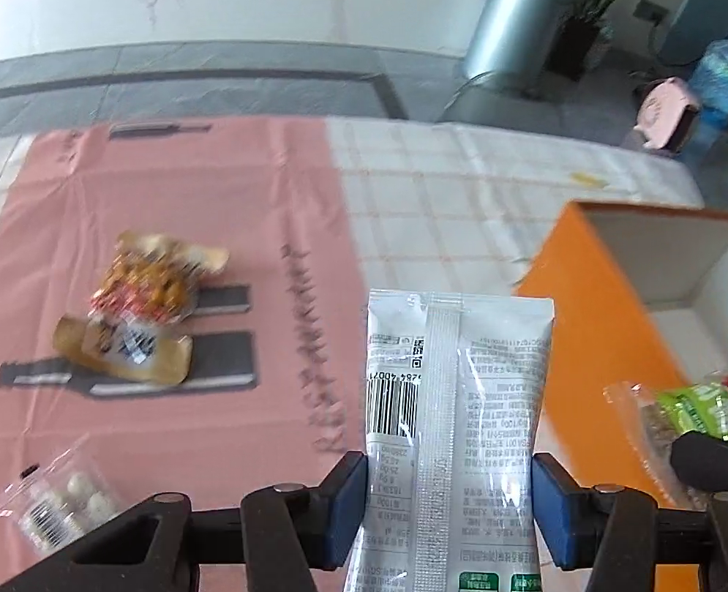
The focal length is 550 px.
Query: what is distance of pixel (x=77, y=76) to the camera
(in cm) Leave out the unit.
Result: 129.5
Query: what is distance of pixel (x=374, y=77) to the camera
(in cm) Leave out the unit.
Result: 152.8
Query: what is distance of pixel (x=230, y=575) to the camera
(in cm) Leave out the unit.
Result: 25.0
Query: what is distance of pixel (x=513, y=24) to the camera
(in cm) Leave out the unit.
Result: 147.2
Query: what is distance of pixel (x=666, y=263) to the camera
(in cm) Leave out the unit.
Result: 39.9
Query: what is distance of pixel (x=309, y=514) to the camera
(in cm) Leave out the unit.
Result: 10.6
